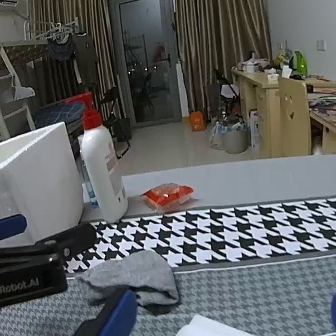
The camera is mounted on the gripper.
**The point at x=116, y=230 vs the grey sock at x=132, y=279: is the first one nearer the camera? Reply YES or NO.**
NO.

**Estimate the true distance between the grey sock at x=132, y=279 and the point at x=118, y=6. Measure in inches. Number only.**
165.8

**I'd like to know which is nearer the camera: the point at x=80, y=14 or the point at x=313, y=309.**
point at x=313, y=309

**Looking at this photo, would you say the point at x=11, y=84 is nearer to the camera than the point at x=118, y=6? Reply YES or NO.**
YES.

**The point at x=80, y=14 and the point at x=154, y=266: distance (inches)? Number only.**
162.9

